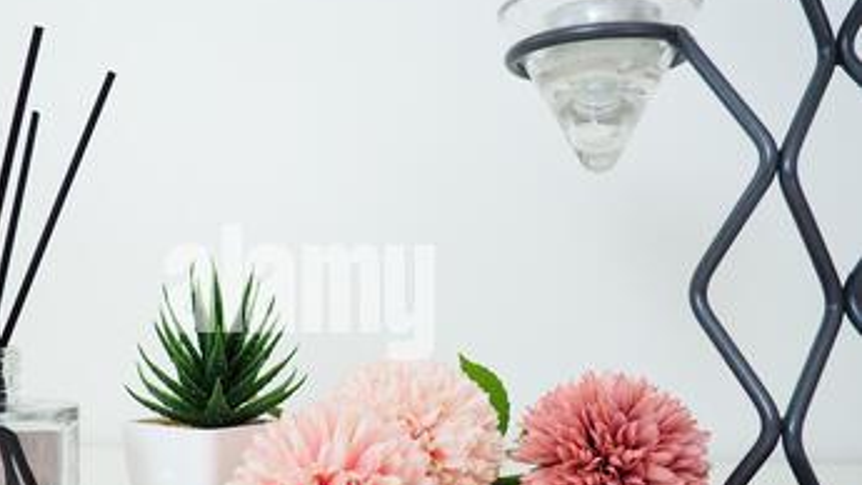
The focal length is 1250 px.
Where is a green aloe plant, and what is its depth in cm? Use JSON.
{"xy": [218, 361], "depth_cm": 57.9}
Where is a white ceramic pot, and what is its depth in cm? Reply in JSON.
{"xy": [183, 476], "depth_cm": 56.5}
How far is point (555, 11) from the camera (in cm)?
50.9
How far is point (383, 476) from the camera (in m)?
0.468
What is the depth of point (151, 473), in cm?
57.5
